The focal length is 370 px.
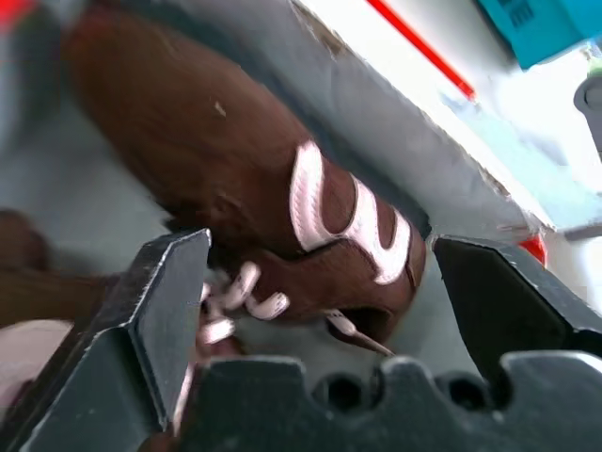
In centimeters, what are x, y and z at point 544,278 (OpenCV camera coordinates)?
(4.8, 1.0, 7.1)

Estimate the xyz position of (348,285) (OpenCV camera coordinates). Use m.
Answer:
(0.018, 0.021, 0.126)

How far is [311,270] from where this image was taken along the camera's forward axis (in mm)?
121

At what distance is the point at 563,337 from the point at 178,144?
10.1 cm

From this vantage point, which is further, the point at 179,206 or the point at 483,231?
the point at 483,231

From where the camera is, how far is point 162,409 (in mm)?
68

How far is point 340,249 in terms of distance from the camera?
122mm

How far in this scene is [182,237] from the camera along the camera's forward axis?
0.09 metres

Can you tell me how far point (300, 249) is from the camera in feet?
0.39

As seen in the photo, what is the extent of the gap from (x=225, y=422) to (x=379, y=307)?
101mm

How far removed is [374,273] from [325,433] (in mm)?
88

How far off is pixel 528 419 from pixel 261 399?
33mm

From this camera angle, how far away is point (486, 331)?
8.1 cm

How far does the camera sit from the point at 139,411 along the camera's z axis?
0.211ft

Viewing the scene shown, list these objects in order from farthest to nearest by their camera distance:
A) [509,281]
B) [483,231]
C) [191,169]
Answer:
[483,231]
[191,169]
[509,281]

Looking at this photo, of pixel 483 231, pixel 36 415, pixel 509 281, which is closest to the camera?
pixel 36 415

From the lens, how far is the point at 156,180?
107 millimetres

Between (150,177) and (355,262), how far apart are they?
0.229ft

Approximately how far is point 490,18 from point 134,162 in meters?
0.39

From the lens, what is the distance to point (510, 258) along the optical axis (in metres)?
0.08

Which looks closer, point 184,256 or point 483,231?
point 184,256

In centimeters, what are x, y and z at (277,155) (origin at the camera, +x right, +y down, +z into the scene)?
(-0.6, -2.2, 11.9)

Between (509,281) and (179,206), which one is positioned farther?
(179,206)
